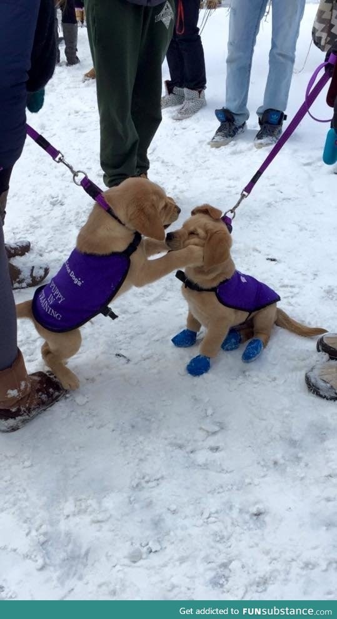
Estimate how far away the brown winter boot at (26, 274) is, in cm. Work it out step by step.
Opposite edges: (9, 272), (49, 272)
Physical span ≈ 24.3 cm
Span in the image = 49 - 9 = 40 px
Focal length ≈ 490 px
Distance from the camera = focal length * physical span / span in the image = 490 * 24.3 / 40 = 297.7 cm
